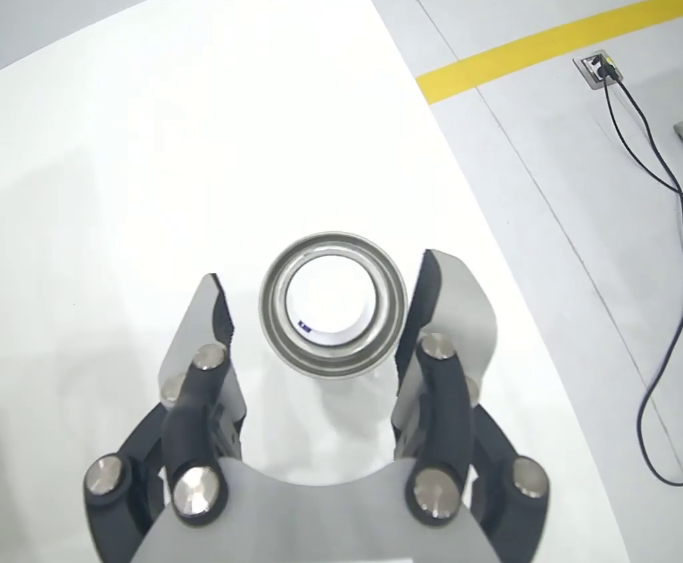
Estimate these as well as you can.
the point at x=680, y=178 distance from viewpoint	82 cm.
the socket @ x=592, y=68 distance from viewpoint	88 cm.
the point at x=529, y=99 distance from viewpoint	87 cm.
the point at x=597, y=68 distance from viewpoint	88 cm.
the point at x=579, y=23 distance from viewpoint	89 cm.
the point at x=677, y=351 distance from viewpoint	75 cm.
